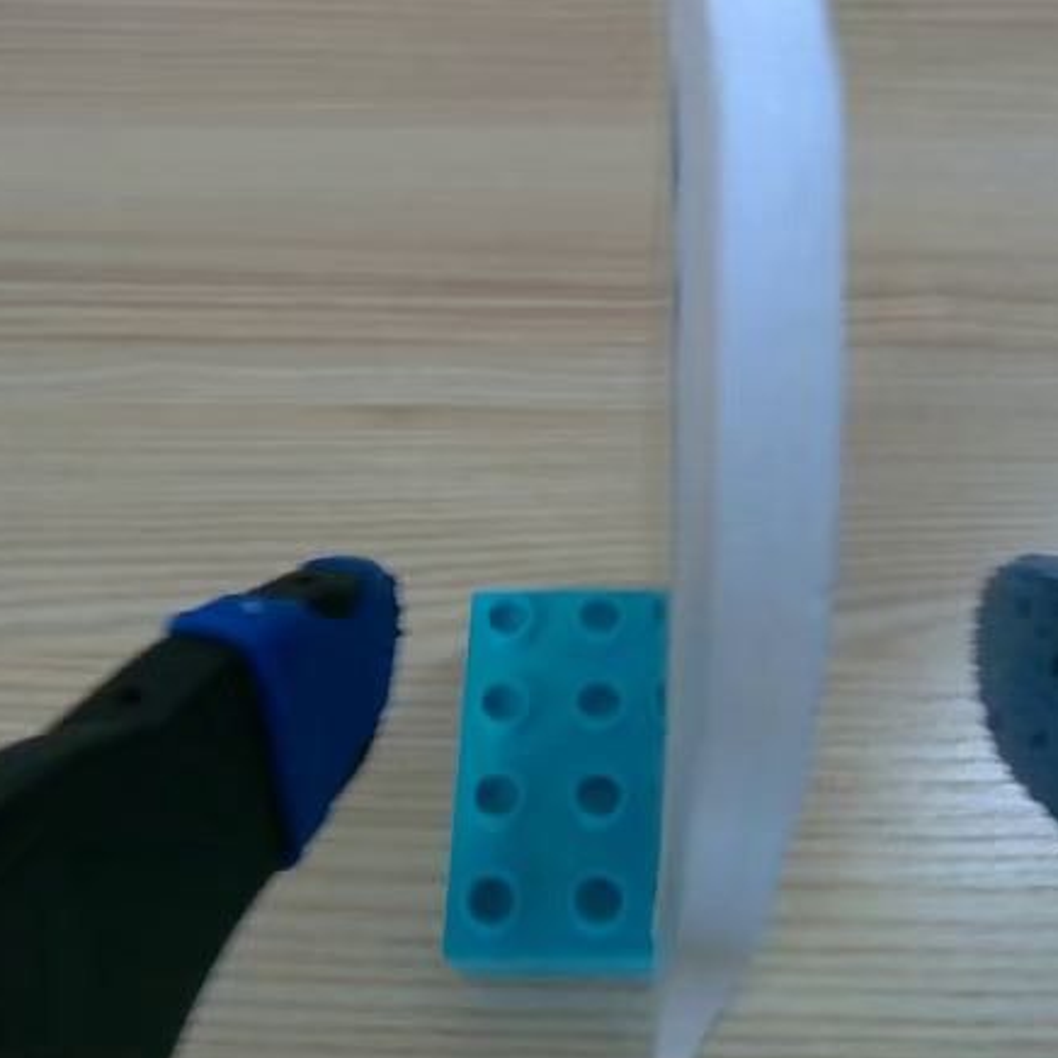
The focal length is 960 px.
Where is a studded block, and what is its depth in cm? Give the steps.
Pixel: (561, 787)
Opposite edges: (546, 974), (570, 591)
Apparent span = sqrt((570 - 546)**2 + (974 - 591)**2) = 384 px
True span ~ 5.9 cm
Depth = focal length * true span / apparent span = 960 * 5.9 / 384 = 14.8 cm
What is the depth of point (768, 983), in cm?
16.4
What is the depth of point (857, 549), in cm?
20.7
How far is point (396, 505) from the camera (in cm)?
21.2
